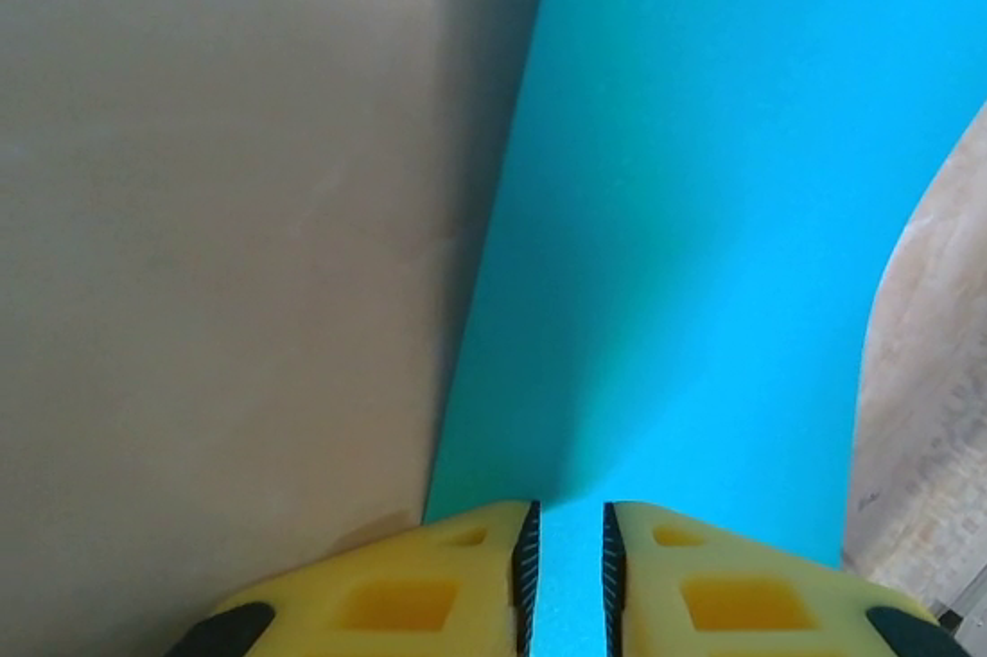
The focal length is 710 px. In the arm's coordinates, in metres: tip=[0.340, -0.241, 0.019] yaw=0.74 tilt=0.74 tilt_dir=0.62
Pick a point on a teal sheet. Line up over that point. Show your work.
Teal sheet: at (779, 26)
Spot straight below the gripper: (549, 516)
Offset right in the picture ≈ 0.037 m
Offset up in the picture ≈ 0.060 m
Picture right, in the arm's axes = (cos(yaw), sin(yaw)) = (cos(0.74), sin(0.74)) = (0.738, 0.674)
Picture up, in the arm's axes = (-sin(yaw), cos(yaw)) = (-0.674, 0.738)
Move = offset right × picture right + offset up × picture up = 0.037 × (0.738, 0.674) + 0.060 × (-0.674, 0.738) = (-0.013, 0.069) m
Target = tip + move = (0.340, -0.241) + (-0.013, 0.069) = (0.327, -0.172) m
Distance to move = √((-0.013)² + 0.069²) = 0.070 m
Lined up already (within 0.02 m)? 0.070 ≥ 0.02, so no
